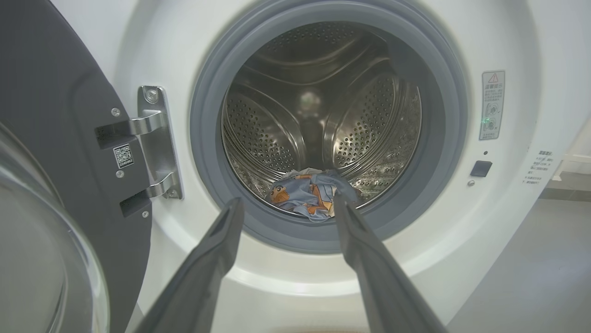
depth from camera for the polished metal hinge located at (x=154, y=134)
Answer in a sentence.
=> From where the picture was taken, the polished metal hinge located at (x=154, y=134) is about 0.231 m away.
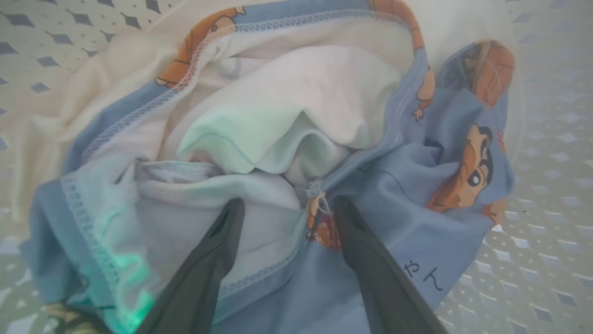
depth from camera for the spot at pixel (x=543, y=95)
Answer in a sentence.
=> From where the picture was taken, the spot at pixel (x=543, y=95) is about 0.161 m away.
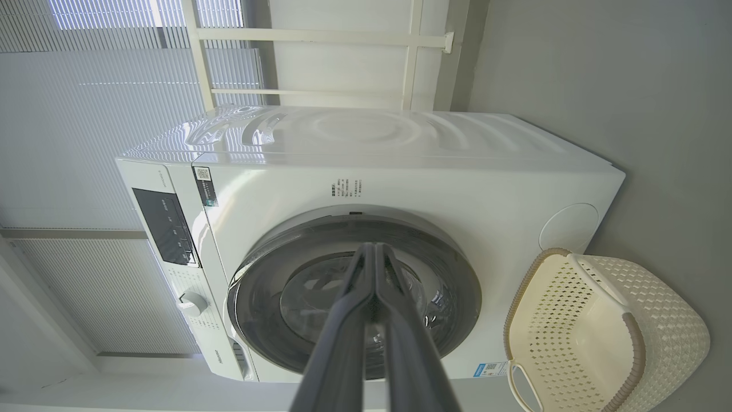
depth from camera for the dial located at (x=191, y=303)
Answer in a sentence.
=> From where the picture was taken, the dial located at (x=191, y=303) is about 0.518 m away.
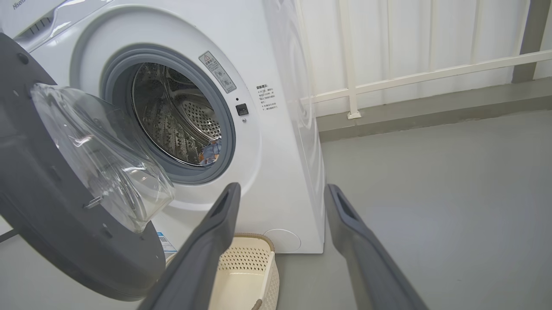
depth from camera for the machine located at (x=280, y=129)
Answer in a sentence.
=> From where the picture was taken, the machine located at (x=280, y=129) is about 0.401 m away.
